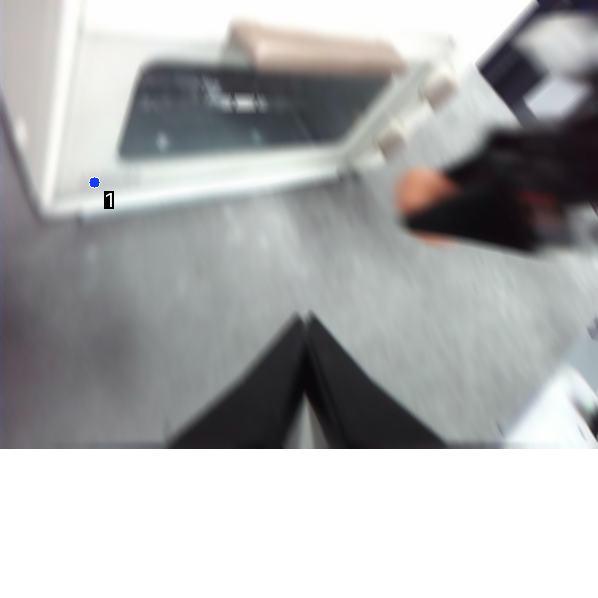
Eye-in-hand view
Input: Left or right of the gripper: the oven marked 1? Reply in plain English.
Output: That's left.
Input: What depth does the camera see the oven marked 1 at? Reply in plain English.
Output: Looks like 11.2 inches.
